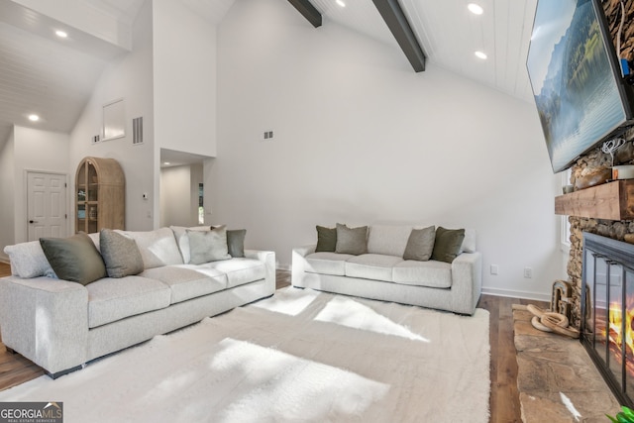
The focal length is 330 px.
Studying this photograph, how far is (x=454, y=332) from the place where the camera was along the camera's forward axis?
285cm

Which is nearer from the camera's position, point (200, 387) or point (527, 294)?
point (200, 387)

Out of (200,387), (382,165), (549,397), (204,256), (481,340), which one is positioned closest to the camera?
(549,397)

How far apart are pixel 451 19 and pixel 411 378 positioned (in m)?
2.94

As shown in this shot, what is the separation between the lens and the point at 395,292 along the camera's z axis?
11.9 ft

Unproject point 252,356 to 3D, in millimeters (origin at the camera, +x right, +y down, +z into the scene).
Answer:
(-467, 1041, 2363)

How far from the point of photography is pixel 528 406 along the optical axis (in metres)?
1.47

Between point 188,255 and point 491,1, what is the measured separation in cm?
351

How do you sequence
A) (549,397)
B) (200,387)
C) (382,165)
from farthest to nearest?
(382,165), (200,387), (549,397)

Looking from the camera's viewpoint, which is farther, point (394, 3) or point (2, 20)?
point (2, 20)

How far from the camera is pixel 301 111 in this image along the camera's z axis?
5.45m

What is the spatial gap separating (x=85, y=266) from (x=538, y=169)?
4.62 metres

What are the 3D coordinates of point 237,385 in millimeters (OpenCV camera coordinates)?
(-482, 1053, 1982)

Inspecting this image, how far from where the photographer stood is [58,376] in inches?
82.5

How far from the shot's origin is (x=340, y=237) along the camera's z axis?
4418mm

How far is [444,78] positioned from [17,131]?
784cm

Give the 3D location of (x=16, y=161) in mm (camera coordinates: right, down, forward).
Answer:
(-5907, -973, 6449)

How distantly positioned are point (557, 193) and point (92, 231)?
23.4ft

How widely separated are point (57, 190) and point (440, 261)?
25.5 feet

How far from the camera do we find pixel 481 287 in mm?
4141

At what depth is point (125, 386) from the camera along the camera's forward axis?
1973 millimetres

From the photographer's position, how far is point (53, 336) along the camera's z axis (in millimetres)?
2068
